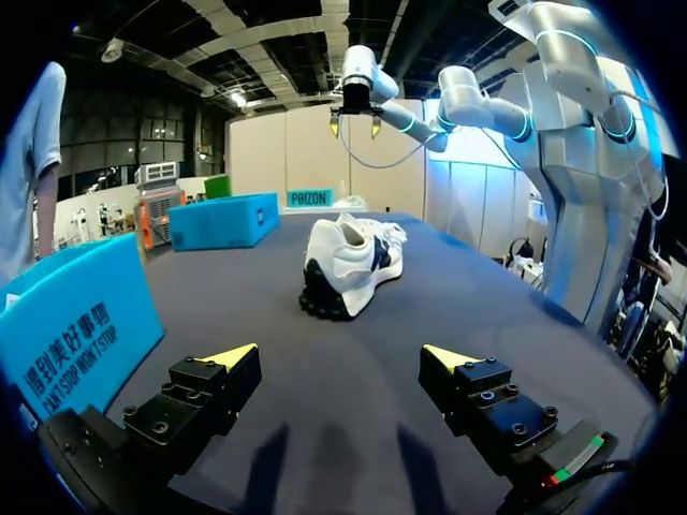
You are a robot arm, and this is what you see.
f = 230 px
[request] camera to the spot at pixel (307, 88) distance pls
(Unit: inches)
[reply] 196.7 in
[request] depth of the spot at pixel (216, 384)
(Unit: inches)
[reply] 2.5 in
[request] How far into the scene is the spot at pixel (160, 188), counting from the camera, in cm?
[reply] 232.3 cm
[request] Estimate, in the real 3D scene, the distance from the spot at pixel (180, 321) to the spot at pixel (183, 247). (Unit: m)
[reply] 0.455 m
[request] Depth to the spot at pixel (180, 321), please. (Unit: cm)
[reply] 26.4 cm
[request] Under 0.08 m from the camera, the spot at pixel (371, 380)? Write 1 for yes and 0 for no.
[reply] 0
